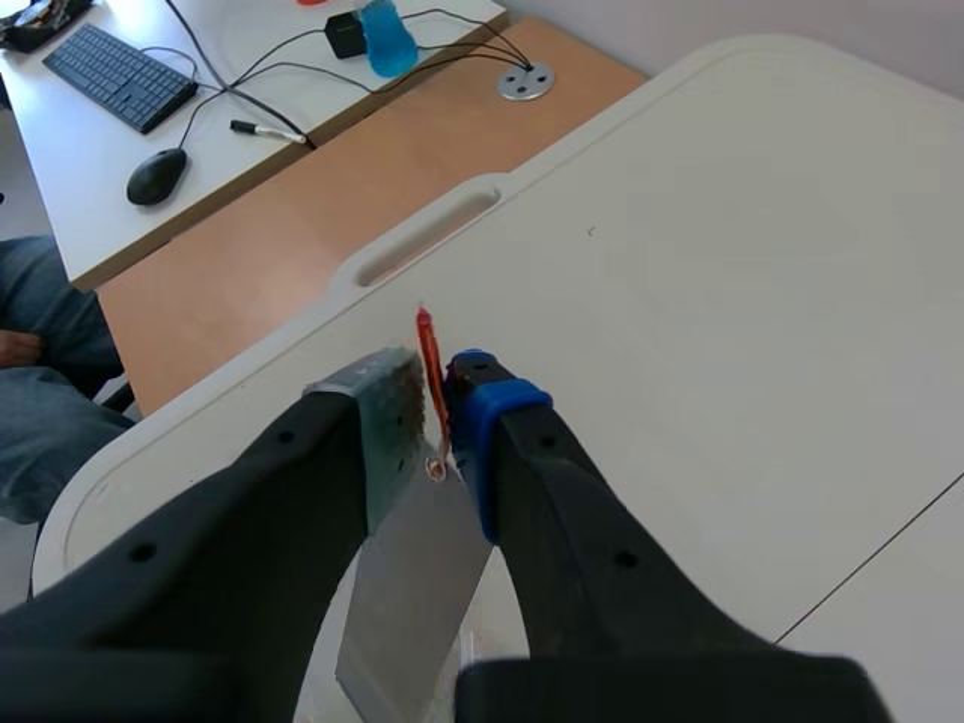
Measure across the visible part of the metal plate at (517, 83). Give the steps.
True size ≈ 7.3 cm
Opposite edges: (497, 90), (553, 76)
Size in the image = √((553 − 497)² + (90 − 76)²) = 58 px
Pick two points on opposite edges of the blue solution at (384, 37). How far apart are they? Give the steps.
True size ≈ 5.5 cm
Opposite edges: (368, 46), (405, 28)
Size in the image = √((405 − 368)² + (46 − 28)²) = 41 px
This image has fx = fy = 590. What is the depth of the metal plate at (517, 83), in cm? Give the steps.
Depth = focal length × true size / size in the image = 590 × 7.3 / 58 = 74.3 cm
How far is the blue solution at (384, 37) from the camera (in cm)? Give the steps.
Depth = focal length × true size / size in the image = 590 × 5.5 / 41 = 79.1 cm
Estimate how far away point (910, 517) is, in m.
0.228
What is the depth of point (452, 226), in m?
0.364
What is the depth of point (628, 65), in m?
0.729
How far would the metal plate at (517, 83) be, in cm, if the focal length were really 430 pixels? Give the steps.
Depth = focal length × true size / size in the image = 430 × 7.3 / 58 = 54.1 cm
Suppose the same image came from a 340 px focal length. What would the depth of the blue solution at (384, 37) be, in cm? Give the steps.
Depth = focal length × true size / size in the image = 340 × 5.5 / 41 = 45.6 cm
